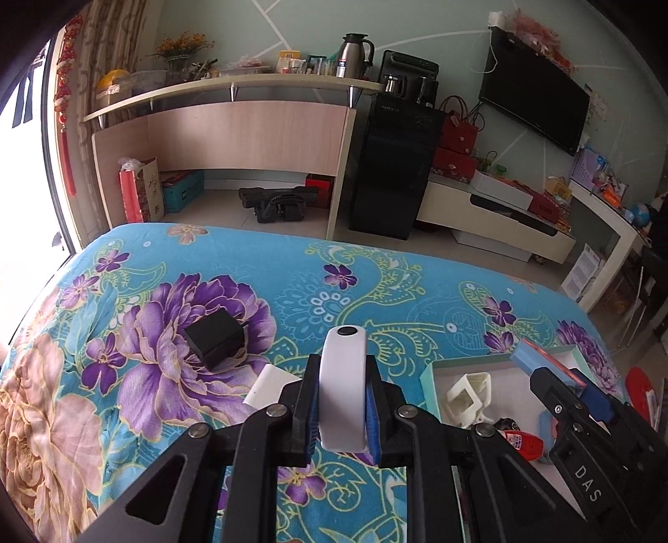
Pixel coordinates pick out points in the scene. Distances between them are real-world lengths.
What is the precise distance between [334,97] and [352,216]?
0.727 metres

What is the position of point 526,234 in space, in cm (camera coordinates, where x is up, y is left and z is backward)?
(37.1, -116.1, -124.5)

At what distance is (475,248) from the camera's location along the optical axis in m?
1.412

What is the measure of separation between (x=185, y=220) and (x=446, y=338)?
1359 mm

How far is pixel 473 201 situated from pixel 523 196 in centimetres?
38.9

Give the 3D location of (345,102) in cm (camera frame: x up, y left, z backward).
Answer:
(105.9, -3.3, -112.9)

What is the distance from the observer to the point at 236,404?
0.194 metres

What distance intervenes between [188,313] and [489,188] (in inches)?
58.11

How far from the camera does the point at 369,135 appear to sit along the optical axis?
95.5cm

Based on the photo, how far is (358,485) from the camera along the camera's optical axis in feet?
0.524

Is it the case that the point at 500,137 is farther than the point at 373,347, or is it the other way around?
the point at 500,137

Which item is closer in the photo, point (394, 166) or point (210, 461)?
point (210, 461)

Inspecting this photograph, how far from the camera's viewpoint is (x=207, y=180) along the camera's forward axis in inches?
55.12

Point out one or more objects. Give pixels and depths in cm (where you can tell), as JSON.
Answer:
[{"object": "white band", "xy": [343, 388]}, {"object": "wood desk", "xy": [234, 138], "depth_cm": 109.2}, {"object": "white clip", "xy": [467, 394], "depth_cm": 19.7}, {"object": "bed", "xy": [292, 292], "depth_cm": 29.8}]

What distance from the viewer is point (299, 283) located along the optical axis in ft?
1.013

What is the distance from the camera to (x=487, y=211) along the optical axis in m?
1.176

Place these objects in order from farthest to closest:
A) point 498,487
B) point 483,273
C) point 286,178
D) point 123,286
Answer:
1. point 286,178
2. point 483,273
3. point 123,286
4. point 498,487

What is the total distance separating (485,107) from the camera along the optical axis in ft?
3.428
